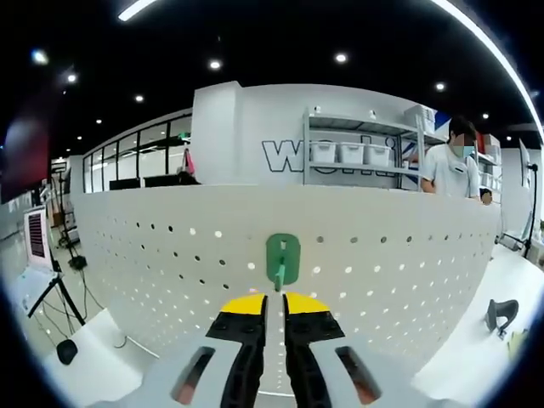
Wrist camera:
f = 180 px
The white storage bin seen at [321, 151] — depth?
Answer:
Somewhere near 73.6 in.
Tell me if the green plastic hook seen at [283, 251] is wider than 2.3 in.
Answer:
No
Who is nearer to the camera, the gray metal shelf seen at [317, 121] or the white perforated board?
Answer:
Pretty sure it's the white perforated board.
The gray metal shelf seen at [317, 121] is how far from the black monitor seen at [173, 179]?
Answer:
Best guess: 102.6 in.
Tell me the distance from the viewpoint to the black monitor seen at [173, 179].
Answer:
114.2 in.
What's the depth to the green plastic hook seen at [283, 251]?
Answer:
The depth is 5.2 in.
